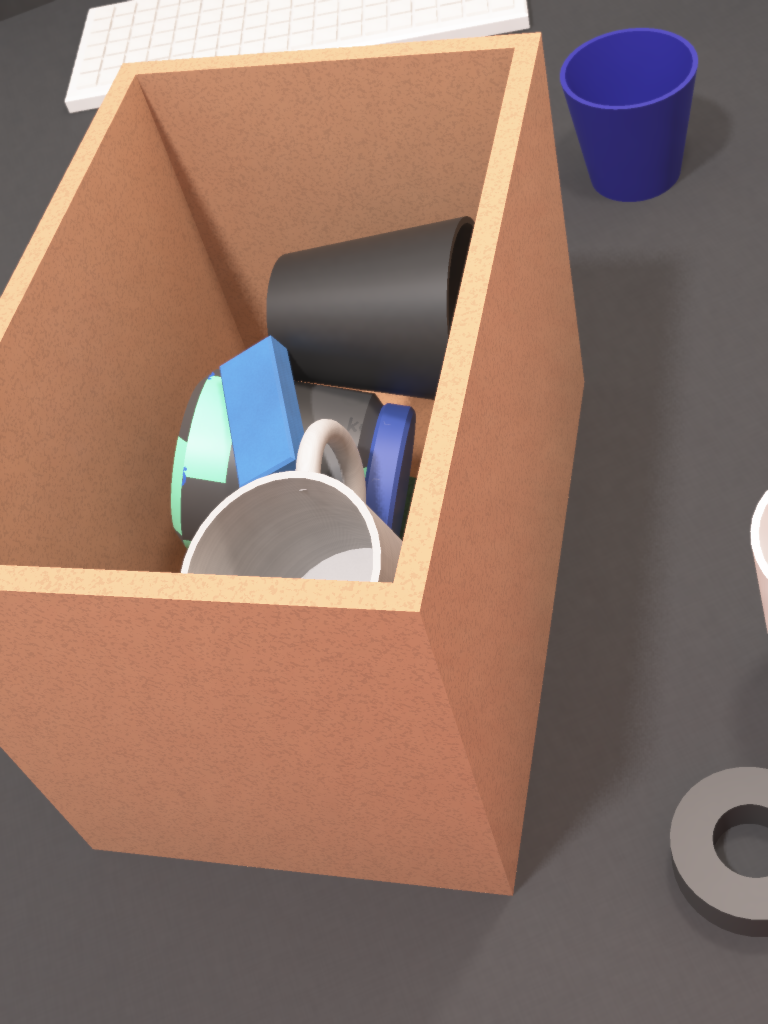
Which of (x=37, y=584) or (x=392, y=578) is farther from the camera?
(x=392, y=578)

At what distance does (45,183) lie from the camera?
3.164ft

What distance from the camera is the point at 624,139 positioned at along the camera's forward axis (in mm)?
773

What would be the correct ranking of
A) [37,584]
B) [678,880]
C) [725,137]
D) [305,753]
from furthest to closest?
[725,137] > [678,880] > [305,753] > [37,584]

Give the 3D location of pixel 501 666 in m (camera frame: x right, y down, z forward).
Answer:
(0.047, 0.061, 0.519)

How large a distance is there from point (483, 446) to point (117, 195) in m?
0.235

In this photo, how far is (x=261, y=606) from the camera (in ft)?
1.331

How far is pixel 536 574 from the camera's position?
1.950 feet

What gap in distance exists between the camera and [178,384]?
66.6 cm

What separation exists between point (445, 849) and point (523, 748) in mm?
65

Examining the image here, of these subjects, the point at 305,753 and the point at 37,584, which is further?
the point at 305,753

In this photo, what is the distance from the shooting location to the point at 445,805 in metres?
0.498

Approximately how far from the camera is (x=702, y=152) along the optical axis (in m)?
0.834

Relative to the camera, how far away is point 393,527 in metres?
0.590

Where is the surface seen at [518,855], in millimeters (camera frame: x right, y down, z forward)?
(59, 150, 570)

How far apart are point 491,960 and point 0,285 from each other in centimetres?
58.2

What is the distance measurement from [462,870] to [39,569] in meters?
0.228
